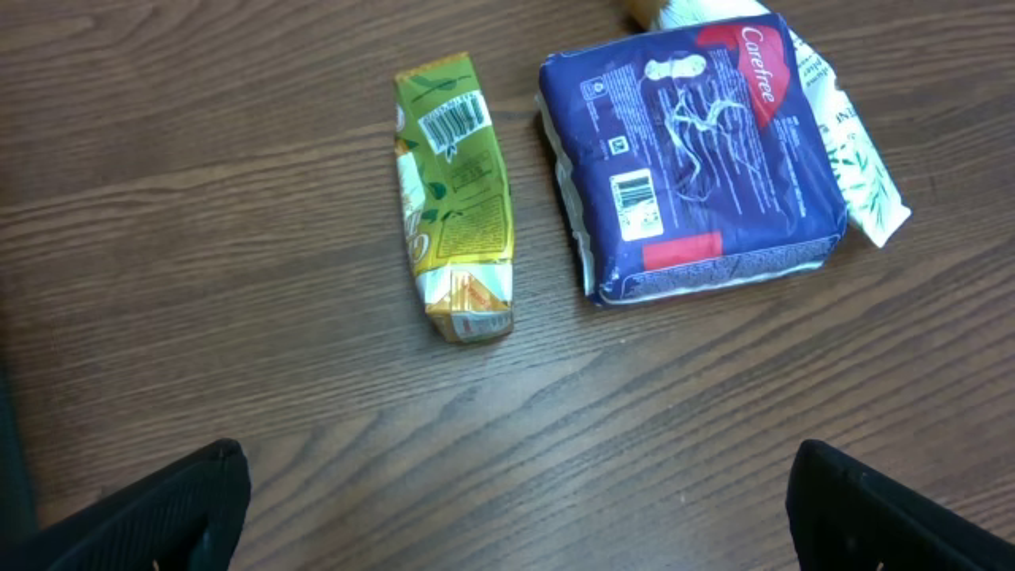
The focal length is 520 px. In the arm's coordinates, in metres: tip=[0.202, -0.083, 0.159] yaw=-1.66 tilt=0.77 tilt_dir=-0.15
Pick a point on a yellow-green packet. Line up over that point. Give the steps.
Yellow-green packet: at (452, 173)
Where the gripper would land: (485, 456)
Gap right in the picture ≈ -0.020 m
Gap up in the picture ≈ 0.131 m
Picture right, in the arm's axes = (cos(yaw), sin(yaw)) = (cos(-1.66), sin(-1.66)) = (-0.089, -0.996)
Picture up, in the arm's axes = (-sin(yaw), cos(yaw)) = (0.996, -0.089)
Move = gap right × picture right + gap up × picture up = -0.020 × (-0.089, -0.996) + 0.131 × (0.996, -0.089) = (0.132, 0.008) m
New position = tip + move = (0.202, -0.083) + (0.132, 0.008) = (0.334, -0.075) m
Distance to move = √(0.132² + 0.008²) = 0.132 m
Lined up before moving (within 0.02 m)? 0.132 ≥ 0.02, so no
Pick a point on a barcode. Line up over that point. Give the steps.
Barcode: at (460, 118)
Where the gripper would land: (485, 456)
Gap right in the picture ≈ -0.017 m
Gap up in the picture ≈ 0.152 m
Picture right, in the arm's axes = (cos(yaw), sin(yaw)) = (cos(-1.66), sin(-1.66)) = (-0.089, -0.996)
Picture up, in the arm's axes = (-sin(yaw), cos(yaw)) = (0.996, -0.089)
Move = gap right × picture right + gap up × picture up = -0.017 × (-0.089, -0.996) + 0.152 × (0.996, -0.089) = (0.153, 0.003) m
New position = tip + move = (0.202, -0.083) + (0.153, 0.003) = (0.355, -0.080) m
Distance to move = √(0.153² + 0.003²) = 0.153 m
Lined up before moving (within 0.02 m)? 0.153 ≥ 0.02, so no
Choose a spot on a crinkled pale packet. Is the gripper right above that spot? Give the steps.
Crinkled pale packet: at (879, 213)
Where the gripper would land: (485, 456)
Gap right in the picture ≈ 0.203 m
Gap up in the picture ≈ 0.123 m
Picture right, in the arm's axes = (cos(yaw), sin(yaw)) = (cos(-1.66), sin(-1.66)) = (-0.089, -0.996)
Picture up, in the arm's axes = (-sin(yaw), cos(yaw)) = (0.996, -0.089)
Move = gap right × picture right + gap up × picture up = 0.203 × (-0.089, -0.996) + 0.123 × (0.996, -0.089) = (0.104, -0.213) m
New position = tip + move = (0.202, -0.083) + (0.104, -0.213) = (0.306, -0.296) m
Distance to move = √(0.104² + (-0.213)²) = 0.237 m
Lined up (within 0.02 m)? 0.237 ≥ 0.02, so no
